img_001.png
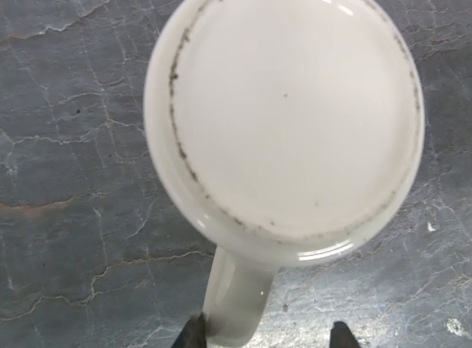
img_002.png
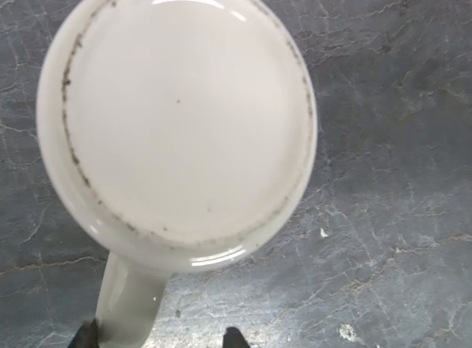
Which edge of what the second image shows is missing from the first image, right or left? Right
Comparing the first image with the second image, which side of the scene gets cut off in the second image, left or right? Left
